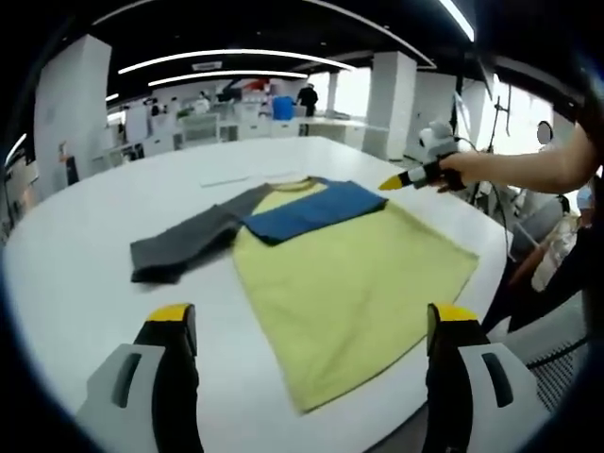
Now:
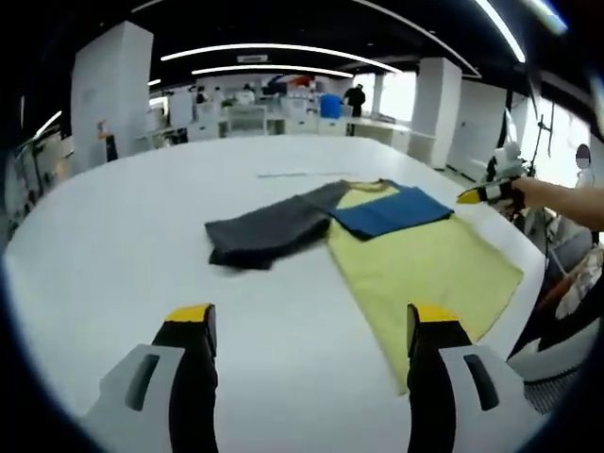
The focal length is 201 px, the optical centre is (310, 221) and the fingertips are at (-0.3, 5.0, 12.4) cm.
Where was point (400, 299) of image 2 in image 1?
[309, 305]
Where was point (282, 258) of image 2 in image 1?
[190, 271]
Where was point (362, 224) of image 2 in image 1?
[272, 228]
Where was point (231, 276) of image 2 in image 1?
[146, 293]
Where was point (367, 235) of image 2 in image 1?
[275, 239]
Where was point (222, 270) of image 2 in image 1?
[139, 287]
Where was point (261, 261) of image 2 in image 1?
[169, 276]
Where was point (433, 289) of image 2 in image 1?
[356, 286]
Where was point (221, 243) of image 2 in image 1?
[138, 262]
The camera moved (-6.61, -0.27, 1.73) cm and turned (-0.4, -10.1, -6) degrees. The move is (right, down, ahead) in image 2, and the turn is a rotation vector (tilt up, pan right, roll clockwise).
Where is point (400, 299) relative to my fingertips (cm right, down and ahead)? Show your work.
In image 1: (309, 305)
Lens distortion: too large to triangulate
Estimated depth ≈ 21.1 cm
Right of the camera ≈ 10.8 cm
Down from the camera ≈ 9.4 cm
Offset = (right, down, depth) - fingertips = (10.8, 9.4, 21.1) - (-0.3, 5.0, 12.4) = (11.1, 4.4, 8.7) cm
Would closing now pinch that exact spot? no
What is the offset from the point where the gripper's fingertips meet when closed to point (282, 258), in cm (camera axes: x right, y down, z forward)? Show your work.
In image 1: (190, 271)
Lens distortion: too large to triangulate
Estimated depth ≈ 26.2 cm
Right of the camera = (x - centre x) × depth / focal length = (282 - 310) × 26.2 / 201 = -3.6 cm
Down from the camera = (y - centre y) × depth / focal length = (258 - 221) × 26.2 / 201 = 4.8 cm
Offset = (right, down, depth) - fingertips = (-3.6, 4.8, 26.2) - (-0.3, 5.0, 12.4) = (-3.3, -0.2, 13.8) cm
Would closing now pinch that exact spot? no
